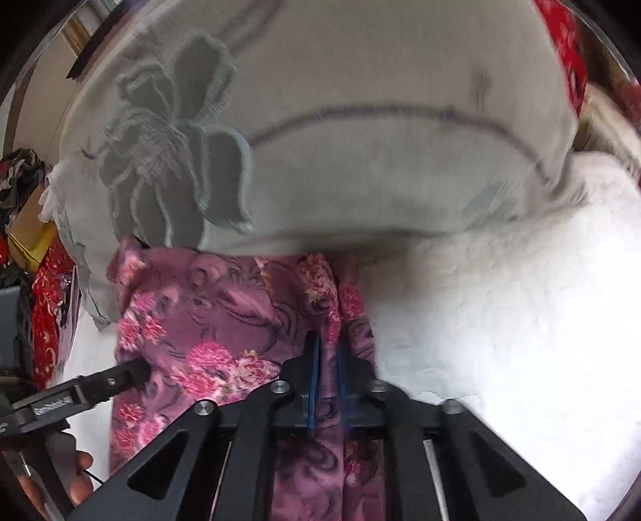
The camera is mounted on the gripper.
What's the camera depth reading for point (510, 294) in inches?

4.5

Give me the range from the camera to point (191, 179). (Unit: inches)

4.8

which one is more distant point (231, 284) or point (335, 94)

point (231, 284)

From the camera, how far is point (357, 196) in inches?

4.6

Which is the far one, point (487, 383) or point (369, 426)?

point (487, 383)

